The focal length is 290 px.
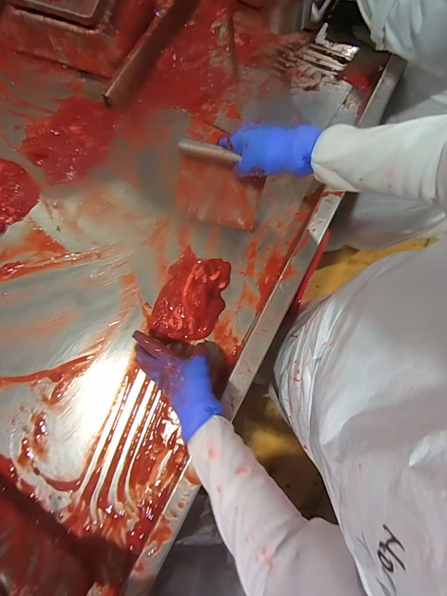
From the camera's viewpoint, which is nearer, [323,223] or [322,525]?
[322,525]

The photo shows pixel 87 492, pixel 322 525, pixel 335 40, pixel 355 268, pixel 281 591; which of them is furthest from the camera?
pixel 355 268

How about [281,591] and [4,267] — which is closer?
[281,591]

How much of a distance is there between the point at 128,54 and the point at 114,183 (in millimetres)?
309

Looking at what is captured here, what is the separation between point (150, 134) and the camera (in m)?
0.639

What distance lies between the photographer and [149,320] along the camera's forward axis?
0.545m

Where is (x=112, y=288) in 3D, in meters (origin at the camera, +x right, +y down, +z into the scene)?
(-0.216, -0.019, 0.561)

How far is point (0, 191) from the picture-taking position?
591mm

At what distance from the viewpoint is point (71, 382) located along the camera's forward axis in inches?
20.81

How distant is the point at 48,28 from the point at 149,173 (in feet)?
1.135

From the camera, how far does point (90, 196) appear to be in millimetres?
606

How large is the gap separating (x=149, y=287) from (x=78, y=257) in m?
0.164

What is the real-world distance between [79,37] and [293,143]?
55.2cm

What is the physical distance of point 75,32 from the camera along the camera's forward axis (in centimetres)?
58.3

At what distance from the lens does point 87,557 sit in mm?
473

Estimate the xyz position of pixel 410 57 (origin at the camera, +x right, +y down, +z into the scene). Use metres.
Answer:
(0.331, -0.426, 0.510)

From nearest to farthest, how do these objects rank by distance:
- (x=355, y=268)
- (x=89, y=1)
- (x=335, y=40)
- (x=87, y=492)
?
(x=87, y=492), (x=89, y=1), (x=335, y=40), (x=355, y=268)

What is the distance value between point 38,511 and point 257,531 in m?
0.414

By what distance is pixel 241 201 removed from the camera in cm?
52.3

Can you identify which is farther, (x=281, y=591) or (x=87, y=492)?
(x=87, y=492)

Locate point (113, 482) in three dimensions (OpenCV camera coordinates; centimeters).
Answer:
(-19.0, 31.9, 49.8)

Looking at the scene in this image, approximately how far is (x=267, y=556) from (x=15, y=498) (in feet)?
1.493

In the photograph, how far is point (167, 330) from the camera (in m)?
0.534
